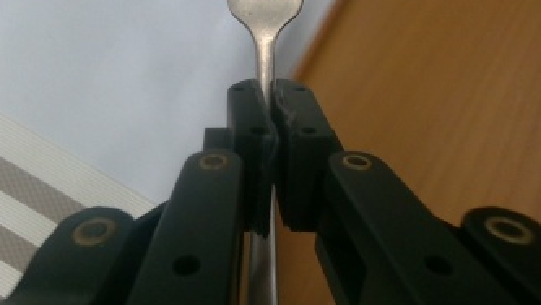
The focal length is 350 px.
Roughly how far is the fork at 265,55 from point 283,271 in the actual scene, in centimetres? Just the number. If something is missing from the image, reply "absent".
Answer:
8
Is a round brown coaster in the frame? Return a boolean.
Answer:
False
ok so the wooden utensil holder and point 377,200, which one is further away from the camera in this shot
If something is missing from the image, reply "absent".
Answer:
absent
